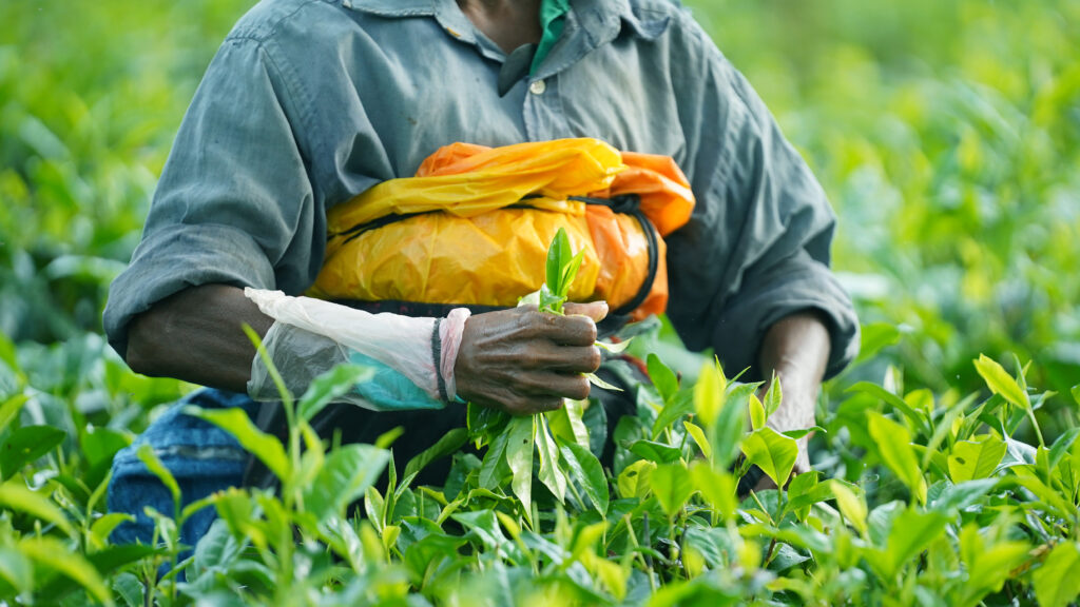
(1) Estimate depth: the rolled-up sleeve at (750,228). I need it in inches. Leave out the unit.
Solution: 67.4
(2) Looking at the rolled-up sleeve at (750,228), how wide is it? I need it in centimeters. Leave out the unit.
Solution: 15.1
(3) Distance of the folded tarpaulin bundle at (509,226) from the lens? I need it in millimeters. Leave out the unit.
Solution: 1521
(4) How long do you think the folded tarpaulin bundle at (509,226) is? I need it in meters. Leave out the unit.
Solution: 0.300
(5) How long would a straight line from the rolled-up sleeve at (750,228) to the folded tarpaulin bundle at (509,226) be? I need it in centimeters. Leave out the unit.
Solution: 29.0
